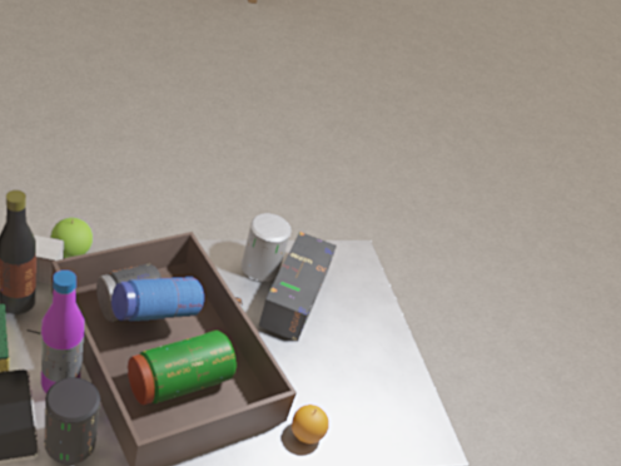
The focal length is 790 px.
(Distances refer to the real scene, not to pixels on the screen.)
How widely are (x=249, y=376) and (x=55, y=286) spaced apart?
385 millimetres

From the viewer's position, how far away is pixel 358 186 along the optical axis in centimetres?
286.1

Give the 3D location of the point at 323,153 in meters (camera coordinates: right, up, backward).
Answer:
(0.047, 0.295, -2.966)

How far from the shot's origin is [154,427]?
1.182 m

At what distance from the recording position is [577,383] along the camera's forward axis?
2.372 metres

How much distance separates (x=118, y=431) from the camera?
114.1cm

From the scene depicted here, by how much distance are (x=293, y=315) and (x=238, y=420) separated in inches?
9.46

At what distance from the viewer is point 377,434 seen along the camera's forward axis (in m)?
1.280

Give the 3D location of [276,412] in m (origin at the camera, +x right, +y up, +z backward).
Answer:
(-0.053, -0.274, -1.214)

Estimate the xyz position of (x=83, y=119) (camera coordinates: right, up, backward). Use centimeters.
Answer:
(-81.5, 40.7, -278.6)

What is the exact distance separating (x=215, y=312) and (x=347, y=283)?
277 millimetres

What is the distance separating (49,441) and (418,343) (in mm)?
1430

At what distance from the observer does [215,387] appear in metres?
1.266

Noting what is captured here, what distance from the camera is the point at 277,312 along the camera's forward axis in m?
1.358

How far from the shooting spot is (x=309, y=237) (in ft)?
4.903

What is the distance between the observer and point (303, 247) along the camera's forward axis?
1.469m
